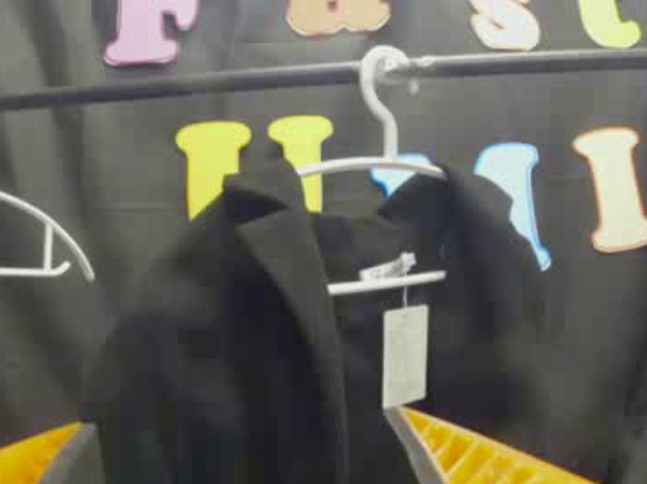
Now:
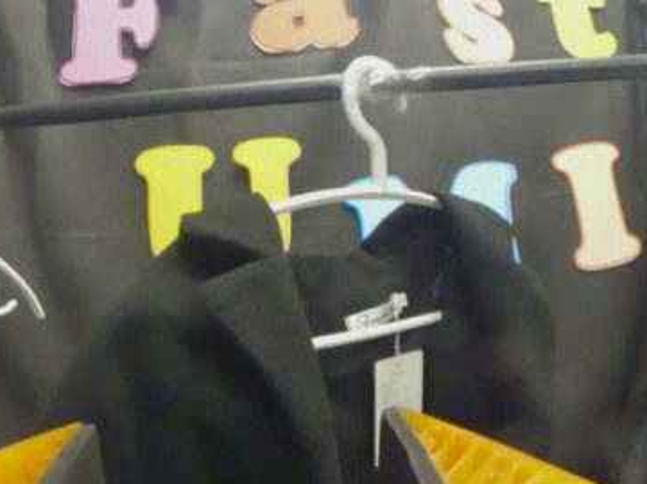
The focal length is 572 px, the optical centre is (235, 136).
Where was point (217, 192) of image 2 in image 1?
[253, 163]
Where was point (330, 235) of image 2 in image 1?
[354, 207]
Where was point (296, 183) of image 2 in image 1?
[326, 156]
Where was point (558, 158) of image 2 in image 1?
[579, 142]
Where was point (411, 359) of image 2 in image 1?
[416, 325]
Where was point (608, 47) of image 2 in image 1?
[631, 35]
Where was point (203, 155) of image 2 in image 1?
[240, 131]
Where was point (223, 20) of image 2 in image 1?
[260, 4]
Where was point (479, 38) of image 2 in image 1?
[506, 25]
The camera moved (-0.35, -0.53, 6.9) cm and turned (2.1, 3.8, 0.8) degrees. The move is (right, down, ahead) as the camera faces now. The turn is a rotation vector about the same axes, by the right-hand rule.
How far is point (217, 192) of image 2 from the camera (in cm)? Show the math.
In image 1: (253, 163)
Lens distortion: too large to triangulate
Depth by eye ~ 111.8 cm
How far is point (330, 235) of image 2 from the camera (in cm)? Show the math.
In image 1: (354, 207)
Lens distortion: too large to triangulate
Depth by eye ~ 107.1 cm
